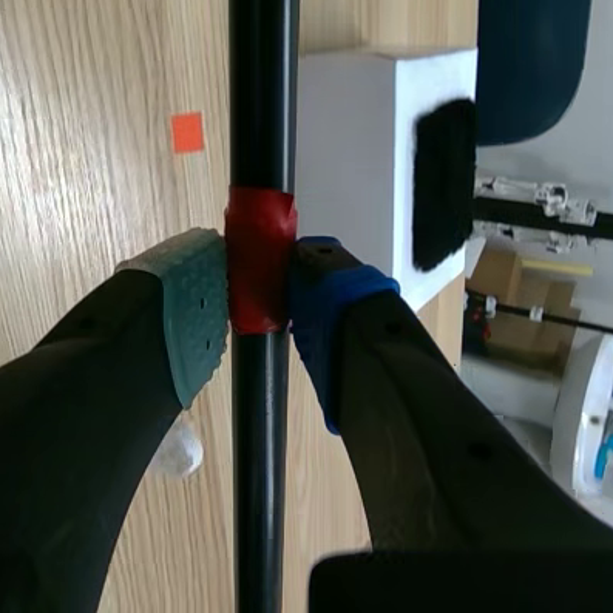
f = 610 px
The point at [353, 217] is 49 millimetres above the tabletop.
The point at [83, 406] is 162 millimetres above the tabletop.
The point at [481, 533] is 208 millimetres above the tabletop.
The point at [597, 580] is 219 millimetres above the tabletop.
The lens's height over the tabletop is 221 millimetres.
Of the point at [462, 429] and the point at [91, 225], the point at [462, 429] is higher.
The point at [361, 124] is 54 millimetres above the tabletop.
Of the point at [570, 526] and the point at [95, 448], the point at [95, 448] is lower.
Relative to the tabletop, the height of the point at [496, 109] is 0 millimetres.
